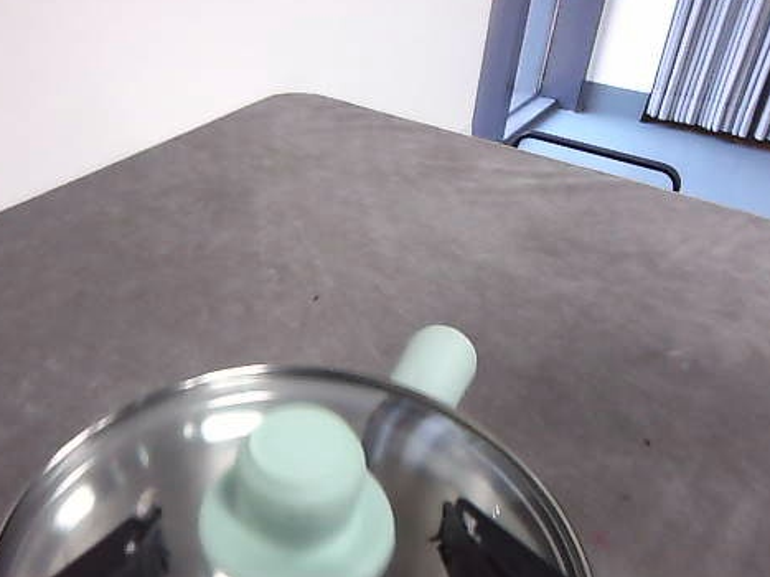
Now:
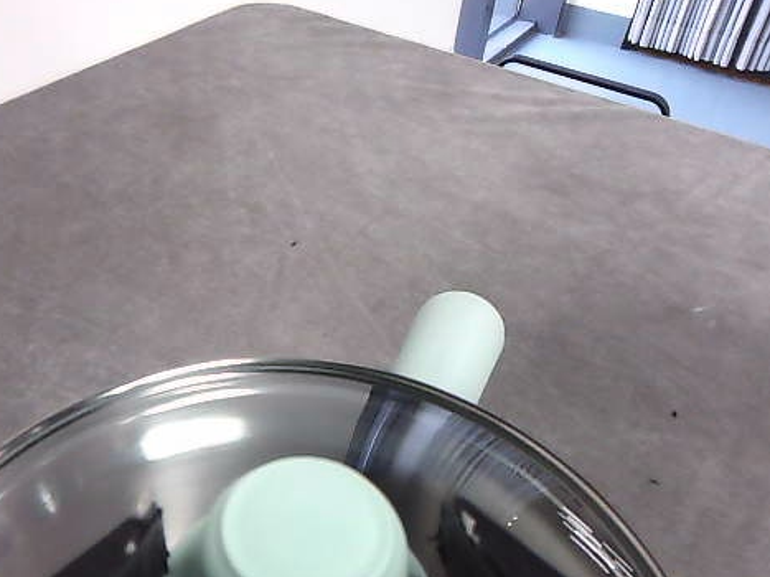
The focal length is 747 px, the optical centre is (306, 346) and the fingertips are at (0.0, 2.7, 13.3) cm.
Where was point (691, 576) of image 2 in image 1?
[655, 576]
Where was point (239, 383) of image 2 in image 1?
[264, 386]
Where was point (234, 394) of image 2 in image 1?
[260, 397]
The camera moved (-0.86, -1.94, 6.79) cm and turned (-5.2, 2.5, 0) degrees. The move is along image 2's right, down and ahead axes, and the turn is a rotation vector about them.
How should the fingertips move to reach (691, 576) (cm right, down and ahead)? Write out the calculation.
Match in image 1: (655, 576)
Lens distortion: small
Without the rotation = (655, 576) rotated by (5.2, -2.5, 0) degrees = (609, 500)
Parallax in x = 609 - 691 = -82 px
Pixels from centre = 609 - 306 = 303 px
Depth = (focal length · move right - pixels from centre · move ahead) / parallax = (747 · (-0.86) - 303 · 6.79) / (-82) = (-642.42 - 2057.37) / (-82) = -2699.79 / (-82) = 32.9 cm
Right of the camera ≈ 16.8 cm
Down from the camera ≈ 10.0 cm
From the fingertips = (right, down, depth) - fingertips = (16.8, 10.0, 32.9) - (0.0, 2.7, 13.3) = (16.8, 7.3, 19.6) cm
Between the fingers? no
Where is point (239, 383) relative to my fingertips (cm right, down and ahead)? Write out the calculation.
Match in image 1: (264, 386)
Lens distortion: small
Without the rotation = (264, 386) rotated by (5.2, -2.5, 0) degrees = (231, 318)
Parallax in y = 318 - 383 = -65 px
Pixels from centre = 318 - 346 = -28 px
Depth = (focal length · move down - pixels from centre · move ahead) / parallax = (747 · (-1.94) - (-28) · 6.79) / (-65) = (-1449.18 - (-190.12)) / (-65) = -1259.06 / (-65) = 19.4 cm
Right of the camera = (x - centre x) · depth / focal length = (239 - 306) · 19.4 / 747 = -1.7 cm
Down from the camera = (y - centre y) · depth / focal length = (383 - 346) · 19.4 / 747 = 1.0 cm
From the fingertips = (right, down, depth) - fingertips = (-1.7, 1.0, 19.4) - (0.0, 2.7, 13.3) = (-1.7, -1.7, 6.1) cm
Between the fingers? no
